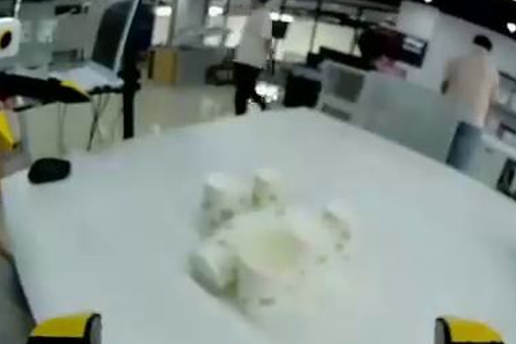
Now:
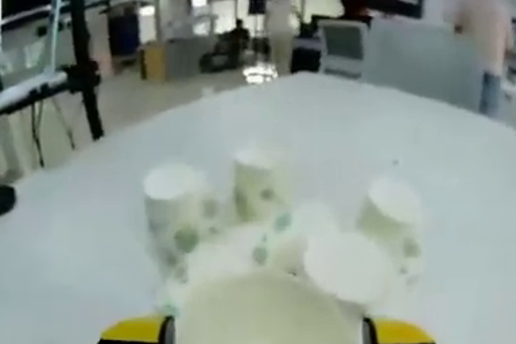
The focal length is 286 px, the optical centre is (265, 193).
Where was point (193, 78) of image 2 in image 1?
[197, 88]
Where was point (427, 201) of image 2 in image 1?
[373, 221]
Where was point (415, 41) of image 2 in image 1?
[403, 96]
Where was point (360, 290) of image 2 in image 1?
[315, 241]
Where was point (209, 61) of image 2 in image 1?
[214, 74]
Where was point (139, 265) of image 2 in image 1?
[185, 229]
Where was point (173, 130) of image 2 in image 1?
[197, 142]
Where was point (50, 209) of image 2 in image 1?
[107, 185]
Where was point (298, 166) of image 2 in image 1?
[289, 186]
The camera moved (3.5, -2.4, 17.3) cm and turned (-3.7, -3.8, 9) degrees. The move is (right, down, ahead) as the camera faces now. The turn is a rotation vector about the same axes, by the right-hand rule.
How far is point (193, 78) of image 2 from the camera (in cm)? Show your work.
Match in image 1: (197, 88)
Lens distortion: too large to triangulate
Estimated depth: about 458.0 cm
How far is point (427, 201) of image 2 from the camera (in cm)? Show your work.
Match in image 1: (373, 221)
Lens distortion: too large to triangulate
Estimated depth: about 31.9 cm
